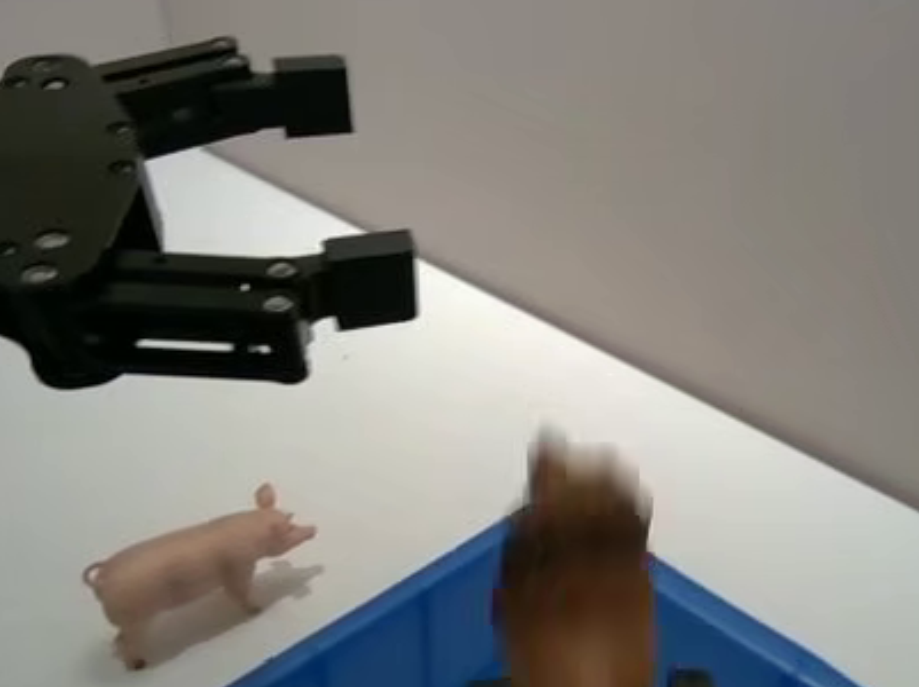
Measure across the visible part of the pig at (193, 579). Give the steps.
True span ~ 8.9 cm
Edges: (109, 620), (306, 526)
Span in the image = sqrt((306 - 109)**2 + (620 - 526)**2) = 218 px
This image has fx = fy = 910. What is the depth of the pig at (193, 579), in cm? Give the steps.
Distance = focal length * true span / span in the image = 910 * 8.9 / 218 = 37.2 cm
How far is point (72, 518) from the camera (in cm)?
45.2
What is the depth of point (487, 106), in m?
0.62
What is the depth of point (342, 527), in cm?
46.3
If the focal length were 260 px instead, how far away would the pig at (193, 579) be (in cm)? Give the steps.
Distance = focal length * true span / span in the image = 260 * 8.9 / 218 = 10.6 cm
